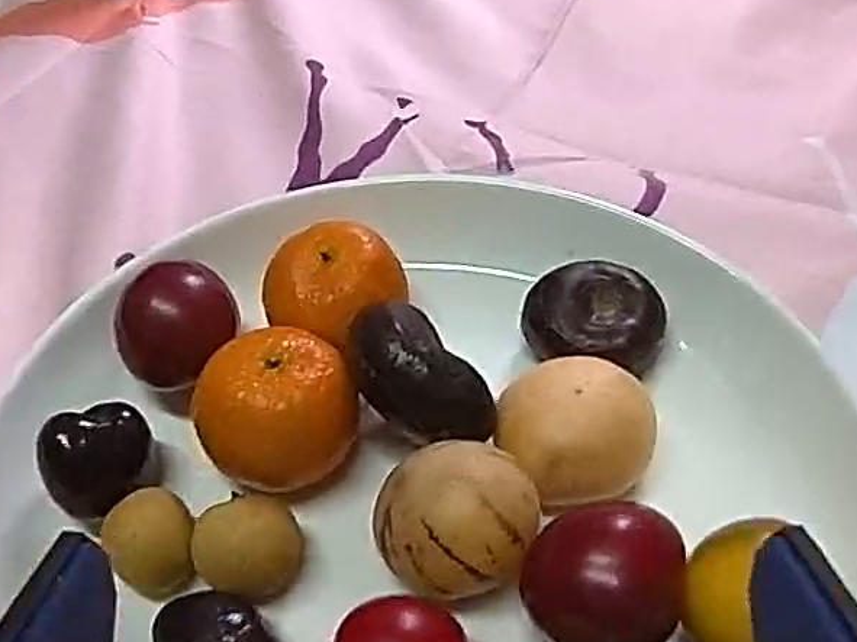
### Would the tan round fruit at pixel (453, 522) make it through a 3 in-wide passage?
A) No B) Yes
B

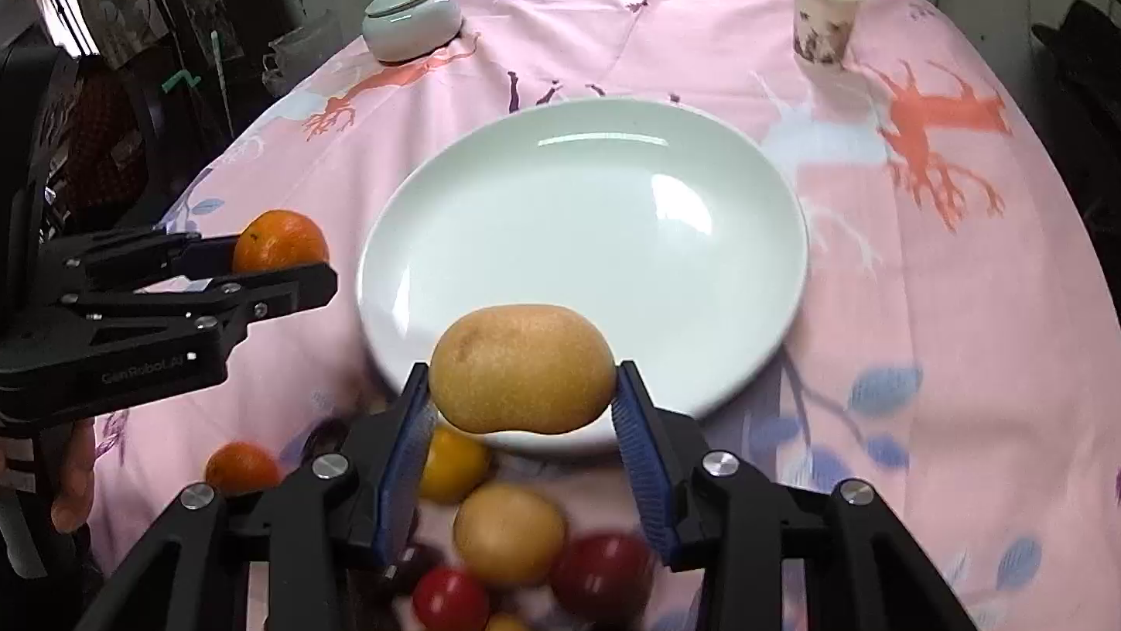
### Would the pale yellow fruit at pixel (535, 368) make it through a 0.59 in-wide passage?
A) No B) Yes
A

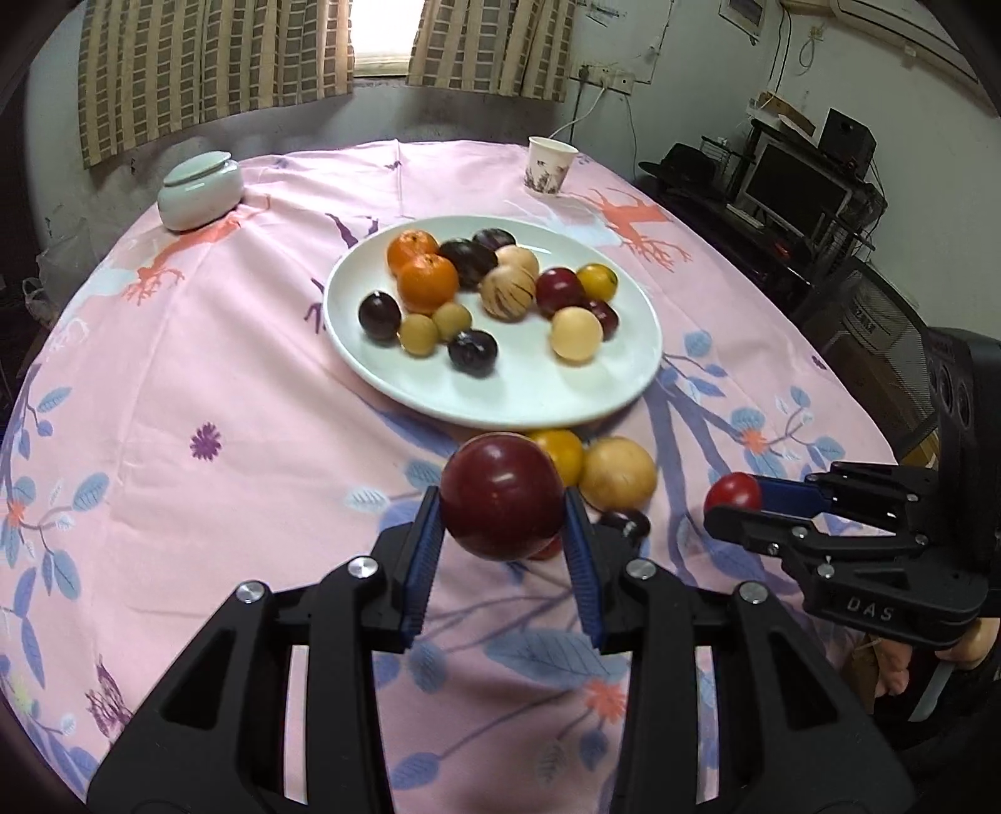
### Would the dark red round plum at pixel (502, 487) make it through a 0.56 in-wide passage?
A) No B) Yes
A

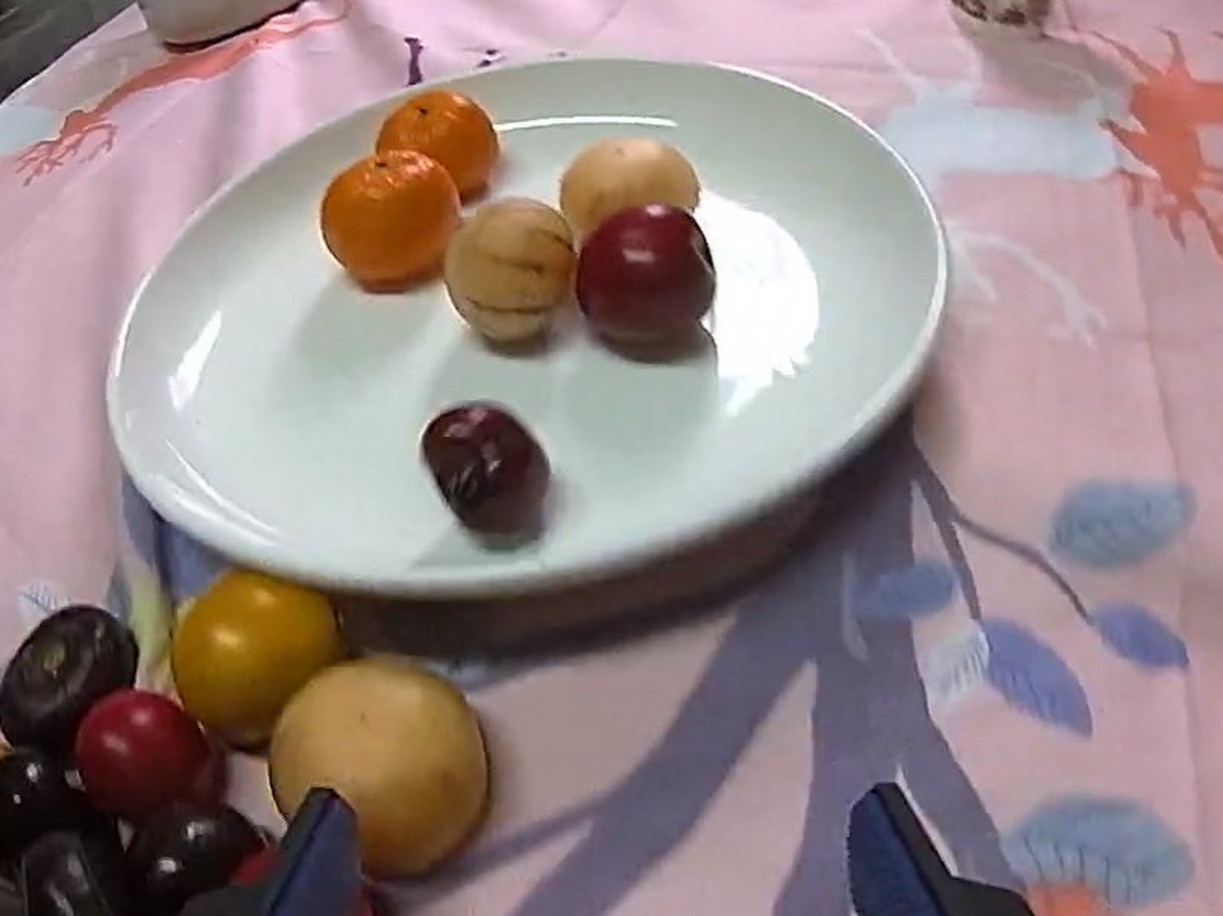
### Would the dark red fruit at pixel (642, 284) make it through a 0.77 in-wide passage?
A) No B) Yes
A

